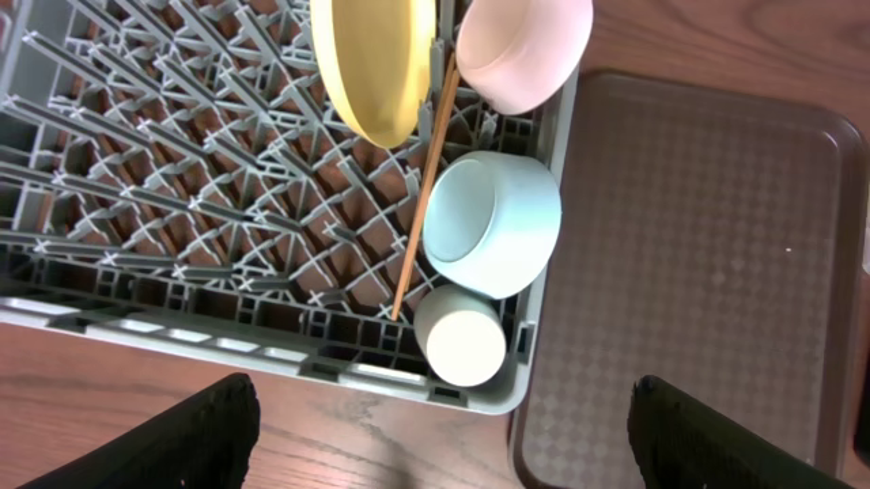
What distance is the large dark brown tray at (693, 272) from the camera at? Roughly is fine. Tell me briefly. The depth is 42 cm.
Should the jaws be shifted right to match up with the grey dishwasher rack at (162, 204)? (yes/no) No.
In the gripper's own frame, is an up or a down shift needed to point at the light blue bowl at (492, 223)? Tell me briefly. Shift down.
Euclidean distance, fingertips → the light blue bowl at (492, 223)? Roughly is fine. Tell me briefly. 22 cm away.
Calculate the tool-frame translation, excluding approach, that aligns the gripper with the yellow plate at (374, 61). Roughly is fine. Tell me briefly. The gripper should go 5 cm left and 5 cm up.
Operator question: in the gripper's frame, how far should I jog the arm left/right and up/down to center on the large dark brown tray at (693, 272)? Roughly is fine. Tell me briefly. The gripper should go 25 cm right and 14 cm down.
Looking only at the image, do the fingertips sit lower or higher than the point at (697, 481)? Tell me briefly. In the image, the fingertips appear higher than the point at (697, 481).
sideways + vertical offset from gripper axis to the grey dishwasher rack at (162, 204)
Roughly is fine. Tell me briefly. It's 26 cm left and 7 cm down.
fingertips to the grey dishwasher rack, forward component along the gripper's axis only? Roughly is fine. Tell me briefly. 31 cm in the pointing direction.
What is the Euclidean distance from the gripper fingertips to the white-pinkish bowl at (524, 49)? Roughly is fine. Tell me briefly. It measures 30 cm.
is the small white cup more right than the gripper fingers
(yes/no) Yes.
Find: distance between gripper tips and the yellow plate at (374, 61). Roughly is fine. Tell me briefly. About 32 cm.
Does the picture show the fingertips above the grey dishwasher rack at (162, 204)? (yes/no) No.
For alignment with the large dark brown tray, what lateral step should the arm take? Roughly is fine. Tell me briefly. 25 cm right, approximately.
